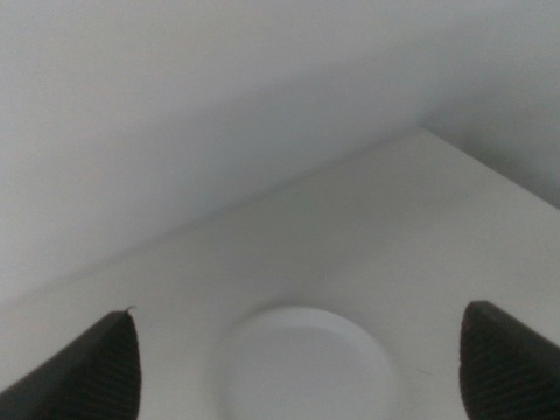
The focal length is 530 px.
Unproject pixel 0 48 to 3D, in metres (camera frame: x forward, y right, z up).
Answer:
(0.480, -0.250, 0.145)

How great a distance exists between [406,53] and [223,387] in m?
0.552

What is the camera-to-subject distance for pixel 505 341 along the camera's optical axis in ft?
0.313

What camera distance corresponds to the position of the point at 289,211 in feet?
2.525

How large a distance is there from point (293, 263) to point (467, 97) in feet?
1.656

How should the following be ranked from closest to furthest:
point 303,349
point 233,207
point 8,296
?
point 303,349 → point 8,296 → point 233,207

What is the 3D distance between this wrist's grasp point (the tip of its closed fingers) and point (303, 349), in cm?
49.0

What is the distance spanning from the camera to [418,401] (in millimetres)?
542

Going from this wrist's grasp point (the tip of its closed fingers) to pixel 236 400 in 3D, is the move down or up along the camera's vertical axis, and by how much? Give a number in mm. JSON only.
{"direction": "down", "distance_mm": 168}

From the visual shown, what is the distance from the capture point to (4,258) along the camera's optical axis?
1.967 ft

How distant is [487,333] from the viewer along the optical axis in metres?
0.103

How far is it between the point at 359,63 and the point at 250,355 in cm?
43.5

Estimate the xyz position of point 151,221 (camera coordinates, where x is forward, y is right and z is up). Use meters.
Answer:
(0.694, -0.169, -0.015)

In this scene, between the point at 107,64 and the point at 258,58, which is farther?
the point at 258,58

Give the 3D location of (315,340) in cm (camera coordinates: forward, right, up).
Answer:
(60.1, 4.1, -14.9)

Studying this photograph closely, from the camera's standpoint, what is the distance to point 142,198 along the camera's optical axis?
0.665 meters

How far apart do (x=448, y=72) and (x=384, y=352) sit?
0.526 m

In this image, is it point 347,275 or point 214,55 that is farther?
point 347,275

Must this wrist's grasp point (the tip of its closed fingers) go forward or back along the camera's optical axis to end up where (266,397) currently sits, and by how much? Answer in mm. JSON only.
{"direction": "forward", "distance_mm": 430}

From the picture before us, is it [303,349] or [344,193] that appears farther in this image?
[344,193]

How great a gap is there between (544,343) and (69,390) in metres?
0.082

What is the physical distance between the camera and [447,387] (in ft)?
1.814

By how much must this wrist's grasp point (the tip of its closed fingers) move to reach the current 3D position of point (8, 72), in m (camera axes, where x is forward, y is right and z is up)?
(0.378, -0.257, 0.156)

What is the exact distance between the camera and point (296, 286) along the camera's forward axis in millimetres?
664

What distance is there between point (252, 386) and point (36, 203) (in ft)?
1.011

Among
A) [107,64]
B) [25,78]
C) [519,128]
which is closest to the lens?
[25,78]

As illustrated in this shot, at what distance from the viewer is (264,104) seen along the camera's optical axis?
69.5 cm
